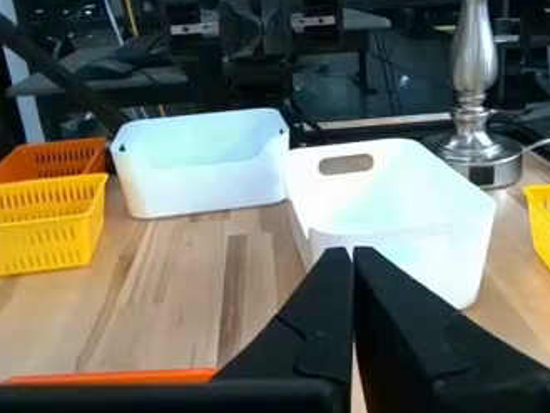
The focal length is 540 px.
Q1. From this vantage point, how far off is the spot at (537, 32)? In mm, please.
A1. 2480 millimetres

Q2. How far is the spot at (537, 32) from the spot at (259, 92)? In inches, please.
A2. 89.5 inches

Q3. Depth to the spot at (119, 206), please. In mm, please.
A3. 670 millimetres

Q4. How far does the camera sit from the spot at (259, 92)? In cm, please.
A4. 72.7 centimetres

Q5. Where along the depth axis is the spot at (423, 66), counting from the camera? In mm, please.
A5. 4036 millimetres

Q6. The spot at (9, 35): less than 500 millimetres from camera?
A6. no

